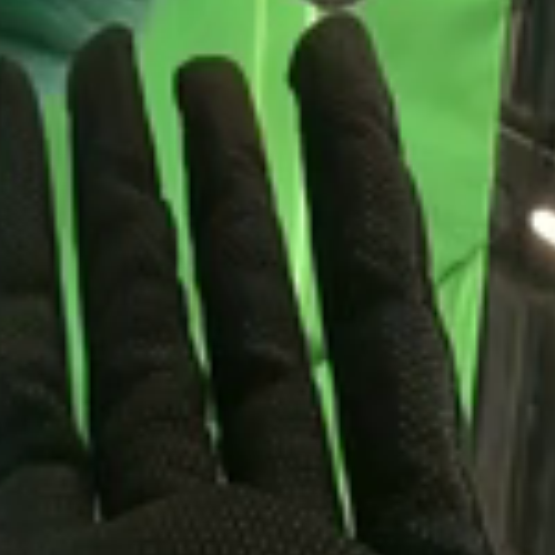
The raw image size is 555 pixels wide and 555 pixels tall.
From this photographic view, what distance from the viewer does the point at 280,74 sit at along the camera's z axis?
4.513 feet

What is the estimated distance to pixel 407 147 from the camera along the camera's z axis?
1486 mm

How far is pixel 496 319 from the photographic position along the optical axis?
308.1cm

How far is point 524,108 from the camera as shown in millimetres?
2827

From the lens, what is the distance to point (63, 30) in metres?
0.76

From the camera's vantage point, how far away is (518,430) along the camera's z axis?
2998 millimetres

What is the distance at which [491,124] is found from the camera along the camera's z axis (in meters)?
1.51
